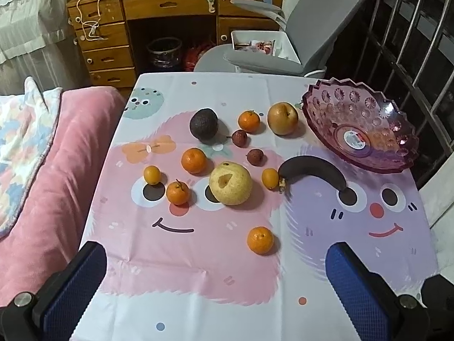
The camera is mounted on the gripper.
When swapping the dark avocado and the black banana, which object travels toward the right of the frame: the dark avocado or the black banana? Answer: The dark avocado.
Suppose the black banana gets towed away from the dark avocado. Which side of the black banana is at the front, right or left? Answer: Right.
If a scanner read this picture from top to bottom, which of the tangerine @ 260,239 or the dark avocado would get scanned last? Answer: The tangerine.
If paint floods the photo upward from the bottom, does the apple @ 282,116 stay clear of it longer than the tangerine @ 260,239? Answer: Yes.
